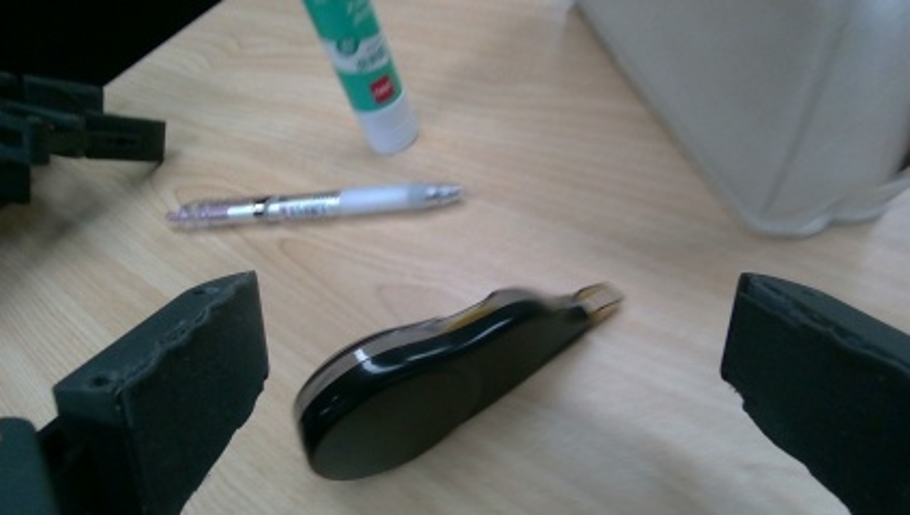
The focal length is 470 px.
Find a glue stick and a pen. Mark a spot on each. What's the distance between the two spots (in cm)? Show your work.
Glue stick: pixel (365, 69), depth ≈ 18.9 cm
Pen: pixel (316, 202), depth ≈ 20.3 cm
Offset across the image ≈ 5.8 cm
Depth offset = 20.3 - 18.9 = 1.4 cm
Straight-line distance = √(offset across the image² + depth offset²) = √(5.8² + 1.4²) = 6.0 cm
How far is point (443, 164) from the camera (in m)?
0.212
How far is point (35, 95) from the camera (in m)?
0.269
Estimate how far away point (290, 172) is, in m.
0.235
